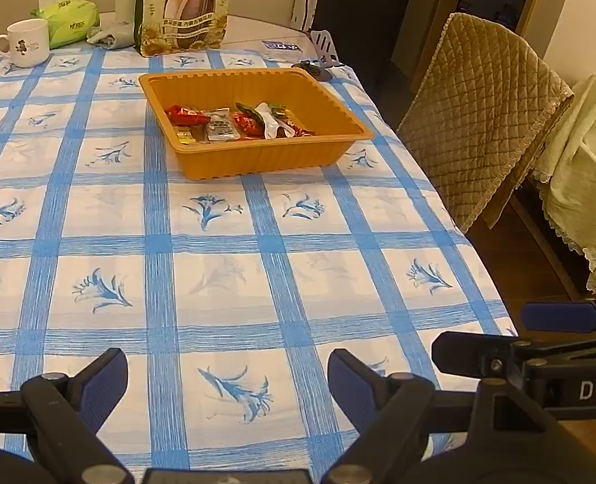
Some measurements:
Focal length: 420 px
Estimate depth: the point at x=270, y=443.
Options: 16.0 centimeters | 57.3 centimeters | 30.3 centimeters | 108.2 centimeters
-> 30.3 centimeters
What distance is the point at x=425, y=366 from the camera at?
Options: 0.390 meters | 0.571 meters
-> 0.390 meters
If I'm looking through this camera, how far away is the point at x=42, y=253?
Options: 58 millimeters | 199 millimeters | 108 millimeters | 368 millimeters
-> 368 millimeters
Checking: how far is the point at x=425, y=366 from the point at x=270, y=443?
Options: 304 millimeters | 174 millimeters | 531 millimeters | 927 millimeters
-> 174 millimeters
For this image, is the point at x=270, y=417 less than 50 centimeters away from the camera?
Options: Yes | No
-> Yes
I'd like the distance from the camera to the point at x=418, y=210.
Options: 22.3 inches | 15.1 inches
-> 22.3 inches
